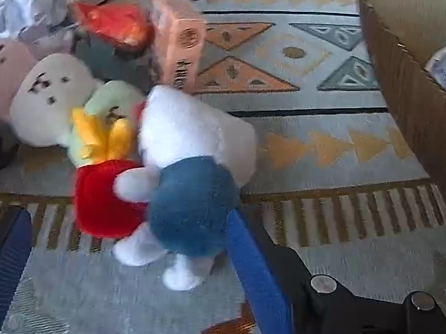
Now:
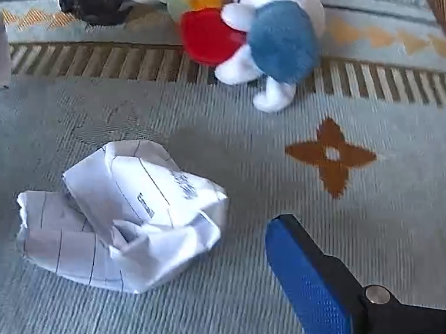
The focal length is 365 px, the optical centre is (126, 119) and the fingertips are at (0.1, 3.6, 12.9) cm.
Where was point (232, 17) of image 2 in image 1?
[129, 188]
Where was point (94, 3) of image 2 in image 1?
out of view
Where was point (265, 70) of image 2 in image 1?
[171, 248]
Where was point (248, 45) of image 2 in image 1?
[148, 222]
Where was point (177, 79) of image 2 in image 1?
[80, 247]
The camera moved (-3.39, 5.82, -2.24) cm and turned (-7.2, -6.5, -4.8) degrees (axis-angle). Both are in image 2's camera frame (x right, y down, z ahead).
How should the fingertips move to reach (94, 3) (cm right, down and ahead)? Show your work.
Same point in image 1: out of view, so can't triangulate
Depth by eye ≈ 22.2 cm
Right of the camera ≈ -2.0 cm
Down from the camera ≈ -7.3 cm
Offset = (right, down, depth) − fingertips = (-2.0, -7.3, 22.2) − (0.1, 3.6, 12.9) = (-2.1, -10.9, 9.3) cm
Is that point where the fingertips would close? no
